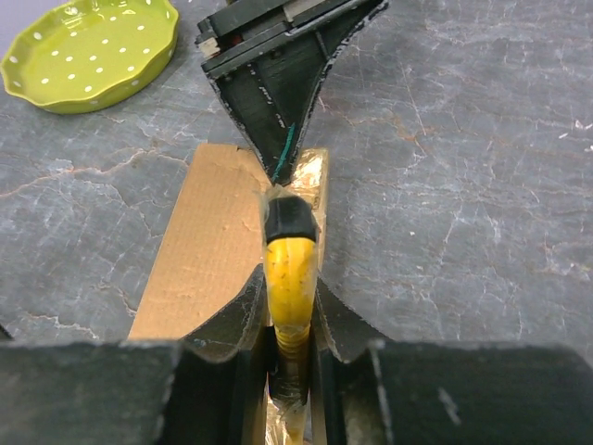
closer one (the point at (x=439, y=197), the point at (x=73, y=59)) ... point at (x=439, y=197)
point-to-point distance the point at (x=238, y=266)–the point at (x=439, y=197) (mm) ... 155
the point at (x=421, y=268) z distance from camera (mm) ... 243
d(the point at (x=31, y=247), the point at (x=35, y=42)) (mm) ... 274
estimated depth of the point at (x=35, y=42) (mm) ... 416
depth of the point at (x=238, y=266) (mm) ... 219
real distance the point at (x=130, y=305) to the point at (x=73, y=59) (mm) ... 307
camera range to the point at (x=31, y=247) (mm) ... 294
